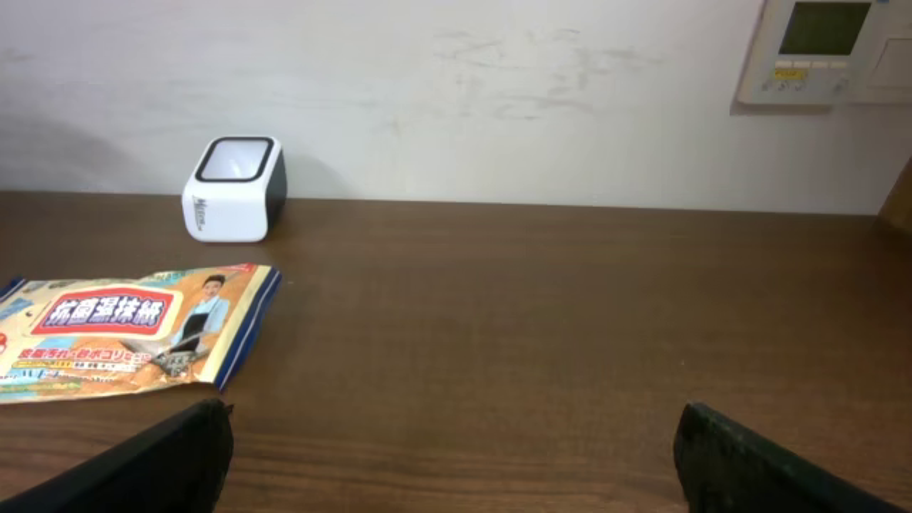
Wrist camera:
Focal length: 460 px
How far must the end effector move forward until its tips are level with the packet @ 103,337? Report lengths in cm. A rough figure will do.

20 centimetres

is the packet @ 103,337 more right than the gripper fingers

no

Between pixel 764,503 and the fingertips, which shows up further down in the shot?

pixel 764,503

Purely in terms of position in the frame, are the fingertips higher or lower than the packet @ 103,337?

lower

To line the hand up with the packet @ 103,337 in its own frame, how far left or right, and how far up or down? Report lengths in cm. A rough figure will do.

25 centimetres left / 12 centimetres down

